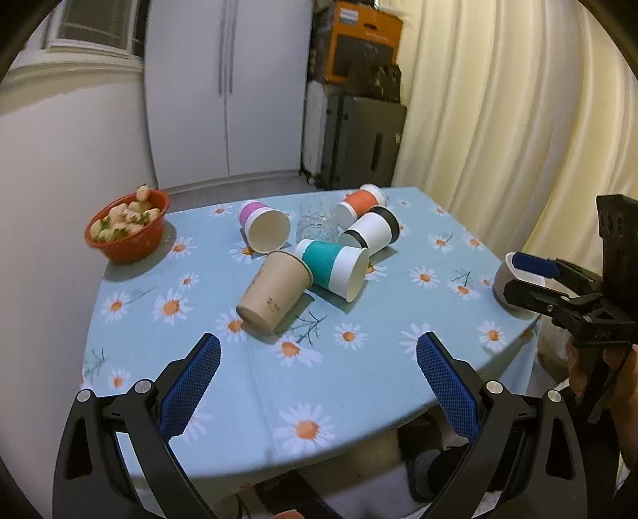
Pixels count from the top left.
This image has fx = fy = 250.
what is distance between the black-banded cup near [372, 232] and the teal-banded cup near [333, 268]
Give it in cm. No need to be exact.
That's roughly 11 cm.
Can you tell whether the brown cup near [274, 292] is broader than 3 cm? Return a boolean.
True
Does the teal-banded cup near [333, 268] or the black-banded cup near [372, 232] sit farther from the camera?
The black-banded cup lies farther out.
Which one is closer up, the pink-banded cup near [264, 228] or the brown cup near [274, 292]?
the brown cup
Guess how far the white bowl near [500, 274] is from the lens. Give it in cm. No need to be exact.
Somewhere near 35 cm.
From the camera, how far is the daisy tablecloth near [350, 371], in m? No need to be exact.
Estimated at 0.26 m.
